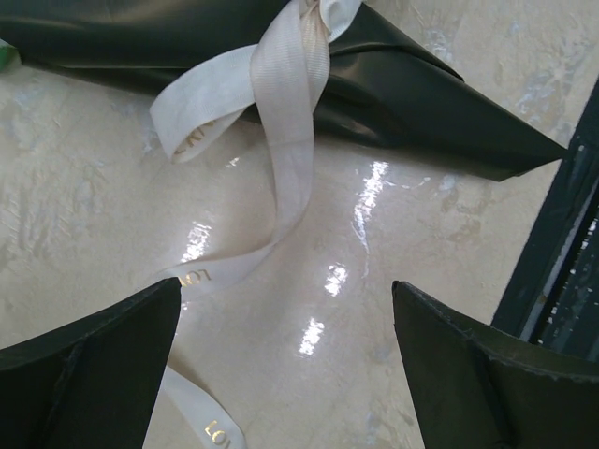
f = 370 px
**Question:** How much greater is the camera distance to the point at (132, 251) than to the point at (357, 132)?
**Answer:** 0.036m

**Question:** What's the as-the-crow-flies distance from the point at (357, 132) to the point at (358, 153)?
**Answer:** 0.041m

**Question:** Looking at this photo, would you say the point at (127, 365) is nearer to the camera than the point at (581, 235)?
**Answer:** Yep

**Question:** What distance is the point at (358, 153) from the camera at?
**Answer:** 0.243m

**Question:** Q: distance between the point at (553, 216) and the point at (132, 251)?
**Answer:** 0.295m

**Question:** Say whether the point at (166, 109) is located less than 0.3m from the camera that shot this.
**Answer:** Yep

